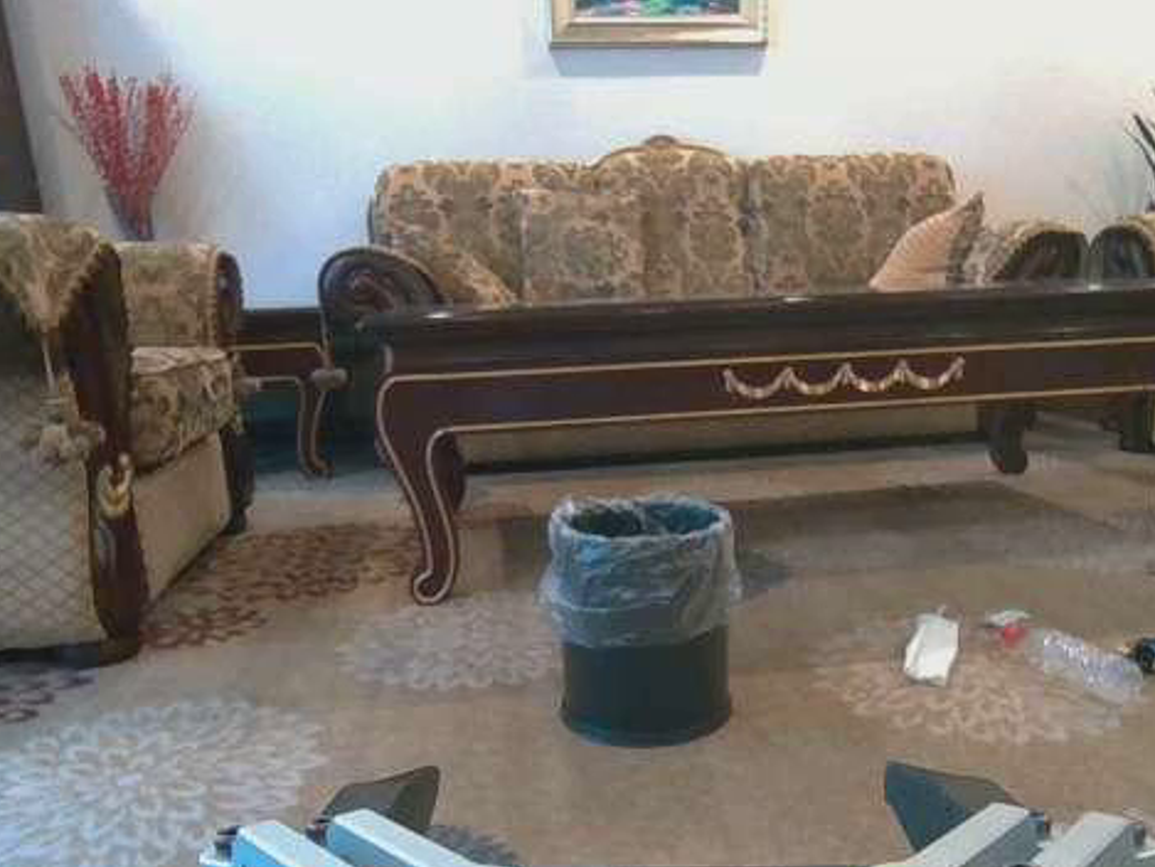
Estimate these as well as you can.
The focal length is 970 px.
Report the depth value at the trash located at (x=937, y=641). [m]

1.43

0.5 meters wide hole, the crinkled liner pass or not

yep

